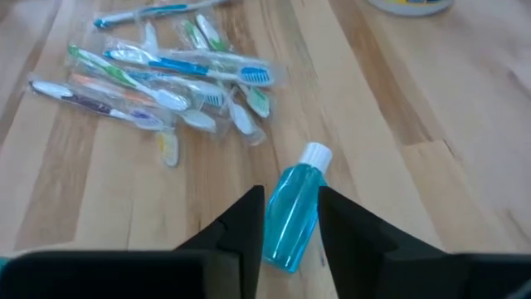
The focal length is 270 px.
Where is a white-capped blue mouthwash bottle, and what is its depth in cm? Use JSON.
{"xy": [290, 221], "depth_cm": 17.1}
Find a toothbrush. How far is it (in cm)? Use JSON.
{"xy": [168, 100], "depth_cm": 22.8}
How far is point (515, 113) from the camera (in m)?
0.223
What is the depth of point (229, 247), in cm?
6.0
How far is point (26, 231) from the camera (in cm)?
20.9
